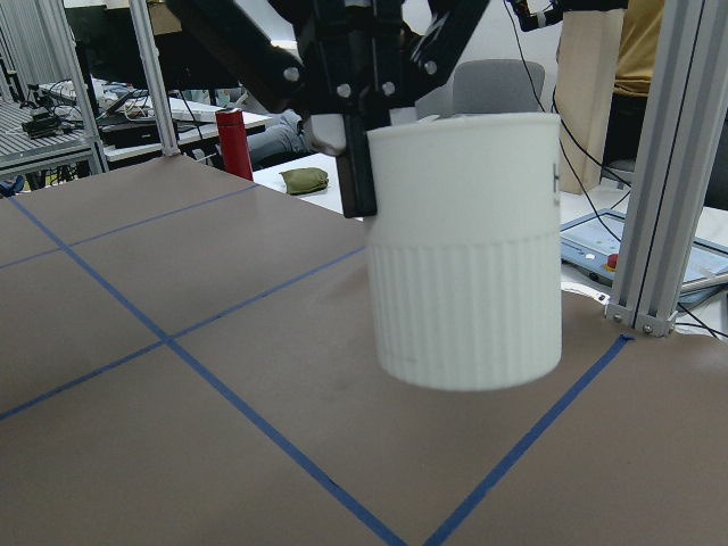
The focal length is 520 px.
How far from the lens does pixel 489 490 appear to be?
423mm

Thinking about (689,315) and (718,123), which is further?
(689,315)

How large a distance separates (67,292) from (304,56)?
0.70 metres

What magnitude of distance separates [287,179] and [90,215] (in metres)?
0.51

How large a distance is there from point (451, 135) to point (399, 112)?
0.112 ft

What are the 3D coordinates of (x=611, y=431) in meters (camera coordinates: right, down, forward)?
(0.221, 0.143, 0.468)

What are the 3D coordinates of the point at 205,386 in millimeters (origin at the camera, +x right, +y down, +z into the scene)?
(-169, 122, 559)

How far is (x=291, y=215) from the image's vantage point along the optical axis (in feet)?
3.17

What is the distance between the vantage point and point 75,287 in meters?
0.77

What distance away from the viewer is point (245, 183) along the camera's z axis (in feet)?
3.77

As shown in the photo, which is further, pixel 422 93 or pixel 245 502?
pixel 245 502

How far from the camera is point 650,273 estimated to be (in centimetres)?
55.4

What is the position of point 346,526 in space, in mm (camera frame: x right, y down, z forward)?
(-14, 196, 404)

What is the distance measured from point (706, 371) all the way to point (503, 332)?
0.44m

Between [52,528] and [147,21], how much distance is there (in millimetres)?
1153

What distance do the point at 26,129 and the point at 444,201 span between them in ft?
7.03

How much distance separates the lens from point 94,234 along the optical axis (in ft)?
3.10

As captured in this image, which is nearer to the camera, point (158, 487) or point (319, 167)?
point (158, 487)

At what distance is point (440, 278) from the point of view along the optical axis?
0.649 feet

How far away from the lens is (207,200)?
1.07 metres

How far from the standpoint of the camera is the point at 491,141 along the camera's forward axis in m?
0.18

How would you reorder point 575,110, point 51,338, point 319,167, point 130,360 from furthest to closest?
point 319,167 → point 575,110 → point 51,338 → point 130,360

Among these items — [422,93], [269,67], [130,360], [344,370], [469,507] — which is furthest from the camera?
[130,360]
